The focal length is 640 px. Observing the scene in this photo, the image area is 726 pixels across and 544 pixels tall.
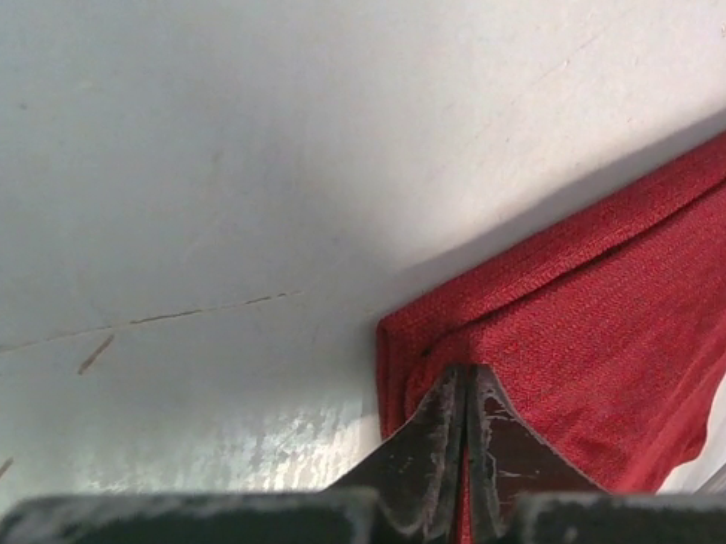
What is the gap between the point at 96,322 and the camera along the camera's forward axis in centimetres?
8.8

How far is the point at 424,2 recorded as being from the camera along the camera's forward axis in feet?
0.31

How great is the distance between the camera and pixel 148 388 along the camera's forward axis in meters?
0.10

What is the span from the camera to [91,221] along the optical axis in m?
0.08

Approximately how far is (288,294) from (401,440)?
30 millimetres

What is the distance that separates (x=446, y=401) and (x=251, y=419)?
3.4 cm

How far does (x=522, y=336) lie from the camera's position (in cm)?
15.3

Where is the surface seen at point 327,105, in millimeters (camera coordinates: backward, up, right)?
(-94, 24, -5)

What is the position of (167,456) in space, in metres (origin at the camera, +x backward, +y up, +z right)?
(-0.107, -0.030, -0.030)

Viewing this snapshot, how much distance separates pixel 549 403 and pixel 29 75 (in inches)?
6.15

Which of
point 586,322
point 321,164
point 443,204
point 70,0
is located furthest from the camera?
point 586,322

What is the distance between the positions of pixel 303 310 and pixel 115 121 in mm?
44

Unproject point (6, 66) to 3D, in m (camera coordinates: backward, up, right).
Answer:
(-0.070, 0.020, -0.034)

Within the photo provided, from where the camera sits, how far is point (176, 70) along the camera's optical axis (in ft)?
0.26

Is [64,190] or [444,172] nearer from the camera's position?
[64,190]

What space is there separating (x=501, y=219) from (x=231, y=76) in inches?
2.73

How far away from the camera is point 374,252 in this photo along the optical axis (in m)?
0.12

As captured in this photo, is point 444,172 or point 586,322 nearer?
point 444,172

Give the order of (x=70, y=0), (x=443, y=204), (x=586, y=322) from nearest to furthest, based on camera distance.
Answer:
(x=70, y=0), (x=443, y=204), (x=586, y=322)

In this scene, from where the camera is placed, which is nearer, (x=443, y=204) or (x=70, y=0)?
(x=70, y=0)

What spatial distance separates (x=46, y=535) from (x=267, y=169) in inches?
2.52

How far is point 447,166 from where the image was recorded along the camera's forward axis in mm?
116

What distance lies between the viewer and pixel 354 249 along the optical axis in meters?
0.11
